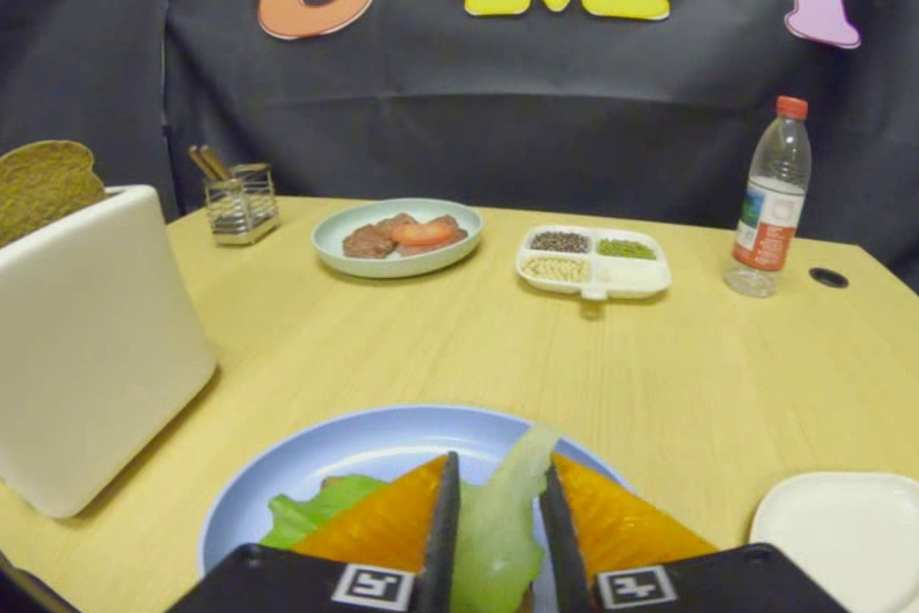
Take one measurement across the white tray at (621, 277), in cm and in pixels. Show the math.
True size ≈ 16.6 cm
Opposite edges: (516, 256), (670, 270)
Apparent size = √((670 − 516)² + (270 − 256)²) = 155 px
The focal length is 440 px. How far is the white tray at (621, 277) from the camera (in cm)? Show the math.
Depth = focal length × true size / apparent size = 440 × 16.6 / 155 = 47.1 cm
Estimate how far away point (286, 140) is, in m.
0.762
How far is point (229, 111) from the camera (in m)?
0.738
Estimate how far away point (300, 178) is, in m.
0.795
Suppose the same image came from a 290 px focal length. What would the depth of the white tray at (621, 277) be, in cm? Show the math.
Depth = focal length × true size / apparent size = 290 × 16.6 / 155 = 31.1 cm
